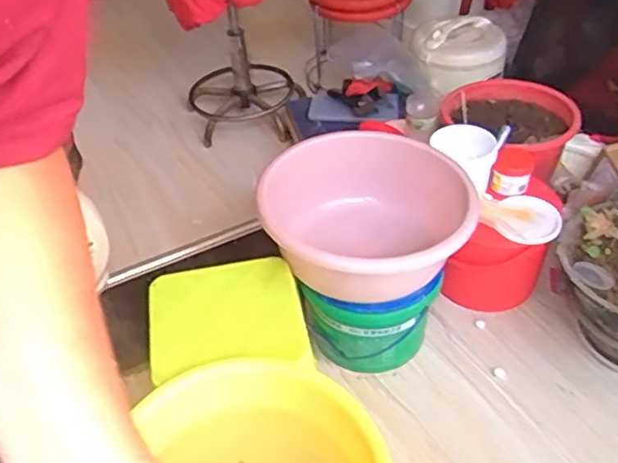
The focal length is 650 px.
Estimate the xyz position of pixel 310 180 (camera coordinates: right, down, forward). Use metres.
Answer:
(0.003, -0.100, 1.259)

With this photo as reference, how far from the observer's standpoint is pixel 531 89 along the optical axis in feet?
5.031

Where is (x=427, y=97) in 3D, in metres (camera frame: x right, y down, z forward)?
(0.287, -0.326, 1.581)

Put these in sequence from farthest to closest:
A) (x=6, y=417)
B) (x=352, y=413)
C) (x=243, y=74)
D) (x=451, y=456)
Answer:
(x=243, y=74) → (x=451, y=456) → (x=352, y=413) → (x=6, y=417)

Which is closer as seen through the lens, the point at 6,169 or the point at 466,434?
the point at 6,169

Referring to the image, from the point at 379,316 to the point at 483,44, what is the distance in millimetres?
968

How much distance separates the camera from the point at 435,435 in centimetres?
116.1

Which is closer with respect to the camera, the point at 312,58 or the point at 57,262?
the point at 57,262

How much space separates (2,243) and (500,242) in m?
1.100

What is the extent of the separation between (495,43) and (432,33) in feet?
0.561

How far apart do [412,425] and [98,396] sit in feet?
3.331

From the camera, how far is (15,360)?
0.797 feet

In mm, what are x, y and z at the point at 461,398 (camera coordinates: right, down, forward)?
(287, 315, 1216)

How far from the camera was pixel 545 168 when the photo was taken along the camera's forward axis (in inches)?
53.58

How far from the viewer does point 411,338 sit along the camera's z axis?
1.214m

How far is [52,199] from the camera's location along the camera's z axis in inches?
10.71

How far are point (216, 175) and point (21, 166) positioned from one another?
1.624 m

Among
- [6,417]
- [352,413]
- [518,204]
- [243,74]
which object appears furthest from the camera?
[243,74]

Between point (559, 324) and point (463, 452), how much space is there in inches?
14.36

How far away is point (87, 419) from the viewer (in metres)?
0.245

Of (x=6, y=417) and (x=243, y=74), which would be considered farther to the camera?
(x=243, y=74)

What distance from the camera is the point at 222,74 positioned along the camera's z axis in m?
2.079

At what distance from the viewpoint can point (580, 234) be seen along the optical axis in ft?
4.128
